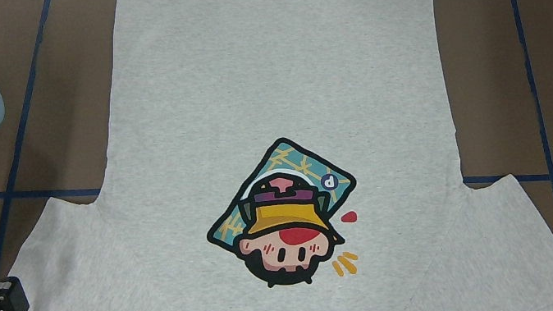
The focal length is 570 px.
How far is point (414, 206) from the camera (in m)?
0.826
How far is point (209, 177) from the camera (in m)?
0.822
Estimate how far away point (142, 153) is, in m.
0.839
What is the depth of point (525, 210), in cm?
83.0
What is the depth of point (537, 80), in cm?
92.9
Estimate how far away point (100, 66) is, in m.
0.901
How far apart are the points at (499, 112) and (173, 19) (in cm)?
54.9
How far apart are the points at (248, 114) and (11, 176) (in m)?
0.351
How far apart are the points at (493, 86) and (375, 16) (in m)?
0.227
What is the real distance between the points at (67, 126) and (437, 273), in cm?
58.5
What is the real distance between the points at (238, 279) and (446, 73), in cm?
45.5
